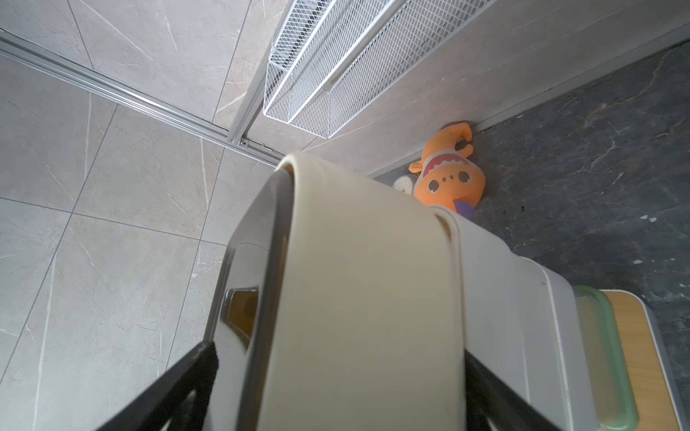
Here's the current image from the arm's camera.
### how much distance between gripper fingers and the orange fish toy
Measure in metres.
Approximately 0.419 metres.

